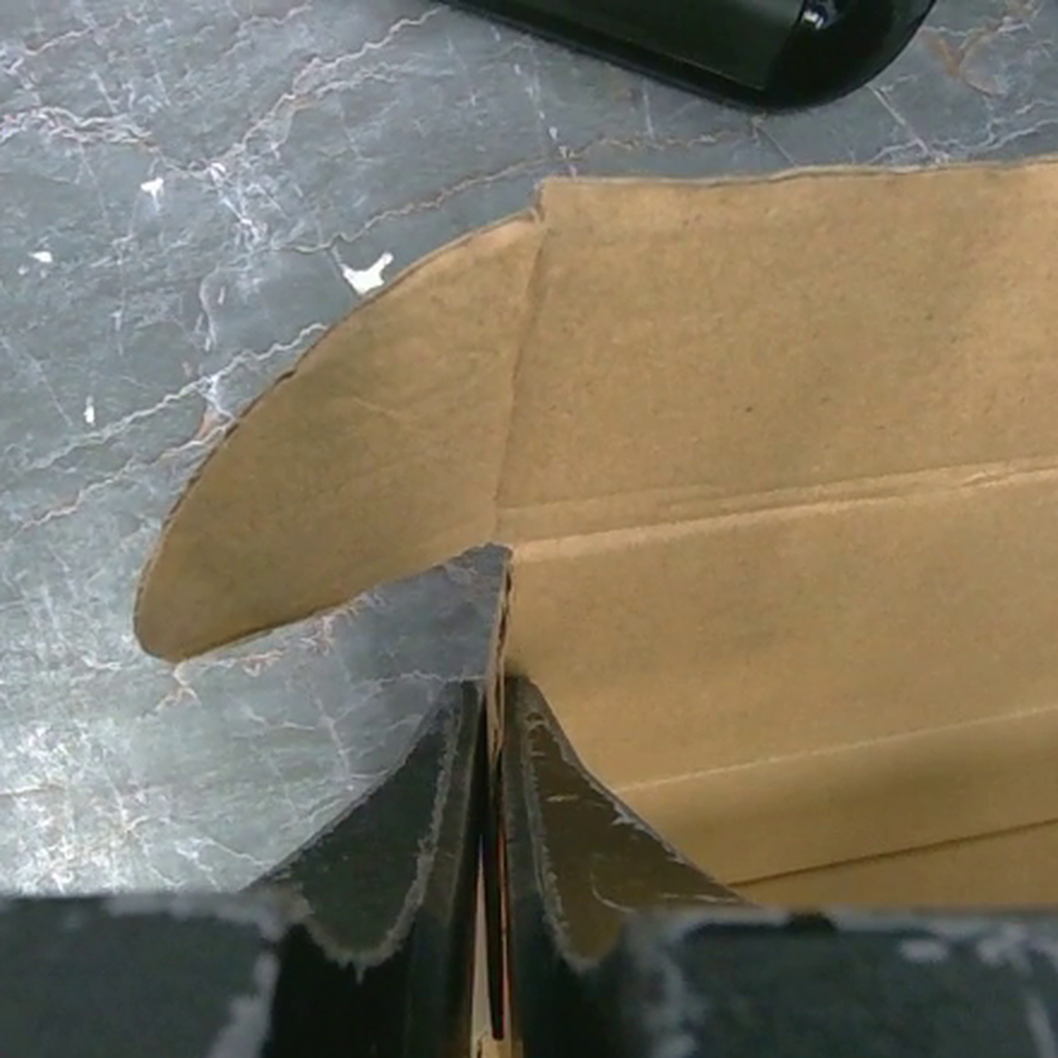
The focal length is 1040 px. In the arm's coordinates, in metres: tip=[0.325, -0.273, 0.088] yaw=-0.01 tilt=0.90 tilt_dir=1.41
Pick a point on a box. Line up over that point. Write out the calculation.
Box: pixel (977, 466)
Going straight down, the gripper lands at: (427, 668)
Error right in the image: about 0.057 m
Error up in the image: about 0.033 m
Image right, in the arm's axes = (cos(yaw), sin(yaw)) = (cos(-0.01), sin(-0.01)) = (1.000, -0.010)
Image up, in the arm's axes = (-sin(yaw), cos(yaw)) = (0.010, 1.000)
Move = error right * image right + error up * image up = 0.057 * (1.000, -0.010) + 0.033 * (0.010, 1.000) = (0.057, 0.032) m
Goal = tip + move = (0.325, -0.273) + (0.057, 0.032) = (0.382, -0.241) m
Length of the move = sqrt(0.057^2 + 0.032^2) = 0.065 m
Already lined up (within 0.02 m)? 0.065 >= 0.02, so no
